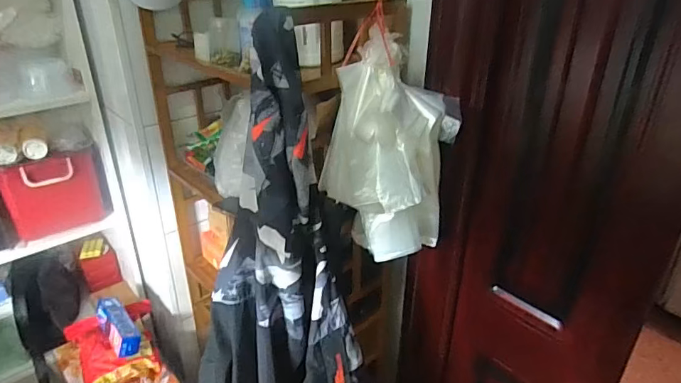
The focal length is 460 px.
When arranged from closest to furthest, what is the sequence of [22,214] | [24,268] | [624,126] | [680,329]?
[624,126] → [22,214] → [24,268] → [680,329]

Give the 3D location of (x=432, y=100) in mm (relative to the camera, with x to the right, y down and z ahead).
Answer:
(158, -157, 779)

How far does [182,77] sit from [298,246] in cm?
59.7

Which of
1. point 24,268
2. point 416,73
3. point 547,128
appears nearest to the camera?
point 547,128

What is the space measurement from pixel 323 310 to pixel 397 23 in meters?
0.52

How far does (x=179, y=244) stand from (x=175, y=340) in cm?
33.2

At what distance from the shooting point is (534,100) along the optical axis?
0.74 m

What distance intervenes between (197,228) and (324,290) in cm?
59.9

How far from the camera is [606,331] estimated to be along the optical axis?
2.520 ft

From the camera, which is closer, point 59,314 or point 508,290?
point 508,290

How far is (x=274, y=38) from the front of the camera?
614 millimetres

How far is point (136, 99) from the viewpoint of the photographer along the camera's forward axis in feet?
3.37

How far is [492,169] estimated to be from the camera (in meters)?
0.83

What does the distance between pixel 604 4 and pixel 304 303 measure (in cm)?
64.4

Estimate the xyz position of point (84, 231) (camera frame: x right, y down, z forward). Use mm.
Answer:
(-733, 113, 1300)

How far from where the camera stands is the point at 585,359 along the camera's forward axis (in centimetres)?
80.2

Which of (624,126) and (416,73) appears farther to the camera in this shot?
(416,73)

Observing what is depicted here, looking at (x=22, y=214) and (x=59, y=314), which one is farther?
(x=59, y=314)

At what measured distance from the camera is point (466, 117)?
0.82 meters

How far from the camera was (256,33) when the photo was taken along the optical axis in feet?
2.01

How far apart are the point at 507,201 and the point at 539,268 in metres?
0.14

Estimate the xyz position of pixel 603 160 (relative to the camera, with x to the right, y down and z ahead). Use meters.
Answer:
(0.401, -0.047, 0.694)

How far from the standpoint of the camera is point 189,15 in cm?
102.8
